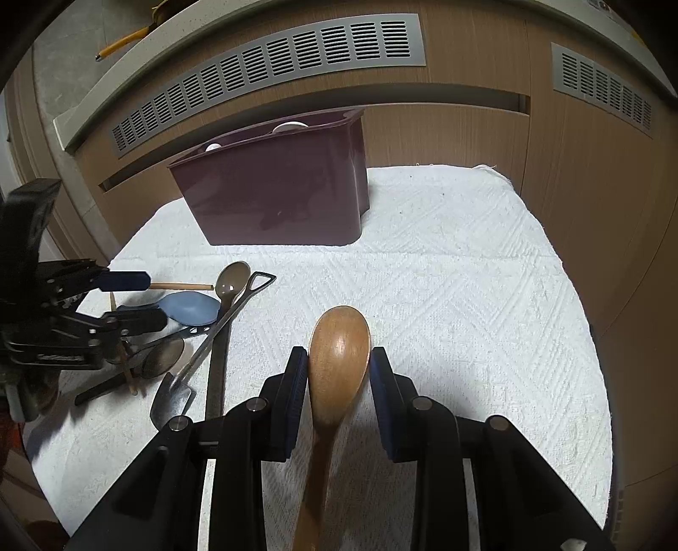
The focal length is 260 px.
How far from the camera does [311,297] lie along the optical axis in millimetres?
186

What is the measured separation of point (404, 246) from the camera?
20.7cm

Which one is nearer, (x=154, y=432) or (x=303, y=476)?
(x=303, y=476)

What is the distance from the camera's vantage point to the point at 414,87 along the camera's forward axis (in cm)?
25.2

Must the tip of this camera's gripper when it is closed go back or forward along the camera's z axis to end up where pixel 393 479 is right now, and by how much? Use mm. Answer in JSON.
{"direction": "back", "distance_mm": 34}

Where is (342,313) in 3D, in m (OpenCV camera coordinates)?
(0.002, 0.013, 0.131)

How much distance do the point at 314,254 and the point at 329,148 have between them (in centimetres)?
9.1

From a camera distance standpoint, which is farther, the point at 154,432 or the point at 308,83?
the point at 308,83

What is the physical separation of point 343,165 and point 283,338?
4.97 inches

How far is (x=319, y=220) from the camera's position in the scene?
20.8cm

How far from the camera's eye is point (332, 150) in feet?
0.532

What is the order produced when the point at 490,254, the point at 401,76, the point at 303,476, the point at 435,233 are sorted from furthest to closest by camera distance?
the point at 401,76 → the point at 435,233 → the point at 490,254 → the point at 303,476

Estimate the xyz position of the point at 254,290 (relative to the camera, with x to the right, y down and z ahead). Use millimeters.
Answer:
(-66, 2, 201)

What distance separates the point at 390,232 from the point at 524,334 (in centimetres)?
14.0

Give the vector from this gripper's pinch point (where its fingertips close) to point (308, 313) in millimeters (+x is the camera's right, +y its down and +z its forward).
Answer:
(-21, -19, 47)

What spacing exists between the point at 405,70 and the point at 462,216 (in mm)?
204

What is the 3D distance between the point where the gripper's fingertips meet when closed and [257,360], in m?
0.059

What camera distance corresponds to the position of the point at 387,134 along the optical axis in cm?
30.3

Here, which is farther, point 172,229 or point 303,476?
point 172,229

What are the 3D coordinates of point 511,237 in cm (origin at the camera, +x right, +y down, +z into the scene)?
(15.3, -4.4, 19.1)

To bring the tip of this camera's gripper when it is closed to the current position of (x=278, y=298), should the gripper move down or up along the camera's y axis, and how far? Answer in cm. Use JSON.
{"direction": "up", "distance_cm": 2.8}

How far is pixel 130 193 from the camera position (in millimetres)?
418

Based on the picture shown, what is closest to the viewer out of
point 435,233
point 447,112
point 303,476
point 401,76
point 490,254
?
point 303,476

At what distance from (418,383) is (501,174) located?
341 mm

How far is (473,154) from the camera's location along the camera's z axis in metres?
0.296

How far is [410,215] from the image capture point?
0.239m

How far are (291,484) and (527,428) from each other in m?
0.123
